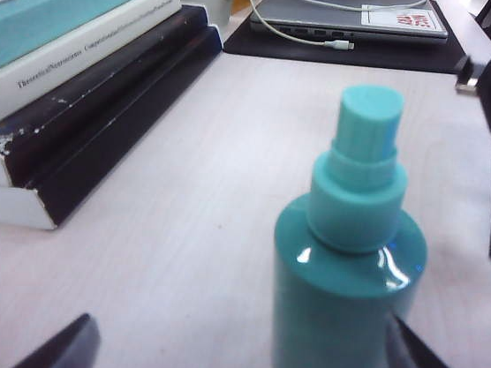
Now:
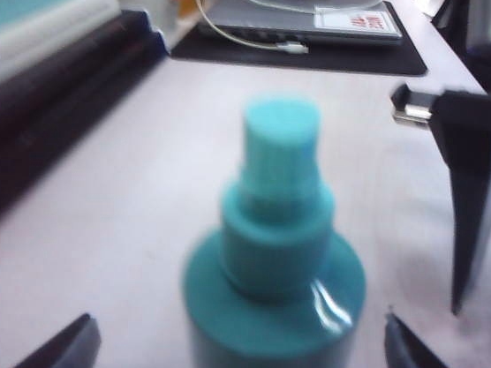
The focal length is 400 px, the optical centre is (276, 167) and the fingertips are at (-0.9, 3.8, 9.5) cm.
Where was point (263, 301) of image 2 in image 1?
[345, 254]
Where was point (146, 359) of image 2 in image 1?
[223, 313]
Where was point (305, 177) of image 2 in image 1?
[387, 150]
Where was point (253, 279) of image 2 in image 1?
[339, 235]
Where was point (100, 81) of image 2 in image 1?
[166, 71]
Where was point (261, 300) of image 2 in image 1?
[344, 254]
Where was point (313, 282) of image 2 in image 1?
[381, 247]
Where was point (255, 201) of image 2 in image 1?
[345, 168]
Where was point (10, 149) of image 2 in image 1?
[95, 128]
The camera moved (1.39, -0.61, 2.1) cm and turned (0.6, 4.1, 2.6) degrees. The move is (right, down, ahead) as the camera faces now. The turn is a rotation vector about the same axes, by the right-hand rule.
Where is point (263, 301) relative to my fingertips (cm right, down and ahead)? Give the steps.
In image 1: (345, 254)
Lens distortion: small
Corrected for the turn = (345, 254) rotated by (-0.6, -4.1, -2.6) degrees = (320, 255)
Parallax in x = 320 - 263 = 57 px
Pixels from centre = 320 - 276 = 44 px
Depth = (focal length * move right - pixels from centre * move ahead) / parallax = (400 * 1.39 - 44 * 2.1) / 57 = (556 - 92.4) / 57 = 463.6 / 57 = 8.1 cm
Right of the camera = (x - centre x) * depth / focal length = (263 - 276) * 8.1 / 400 = -0.3 cm
Down from the camera = (y - centre y) * depth / focal length = (301 - 167) * 8.1 / 400 = 2.7 cm
From the fingertips = (right, down, depth) - fingertips = (-0.3, 2.7, 8.1) - (-0.9, 3.8, 9.5) = (0.6, -1.1, -1.4) cm
Between the fingers? maybe
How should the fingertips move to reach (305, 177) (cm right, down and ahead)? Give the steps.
In image 1: (387, 150)
Lens distortion: small
Corrected for the turn = (387, 150) rotated by (-0.6, -4.1, -2.6) degrees = (356, 150)
Parallax in x = 356 - 305 = 51 px
Pixels from centre = 356 - 276 = 80 px
Depth = (focal length * move right - pixels from centre * move ahead) / parallax = (400 * 1.39 - 80 * 2.1) / 51 = (556 - 168) / 51 = 388 / 51 = 7.6 cm
Right of the camera = (x - centre x) * depth / focal length = (305 - 276) * 7.6 / 400 = 0.6 cm
Down from the camera = (y - centre y) * depth / focal length = (177 - 167) * 7.6 / 400 = 0.2 cm
From the fingertips = (right, down, depth) - fingertips = (0.6, 0.2, 7.6) - (-0.9, 3.8, 9.5) = (1.5, -3.6, -1.9) cm
Between the fingers? no
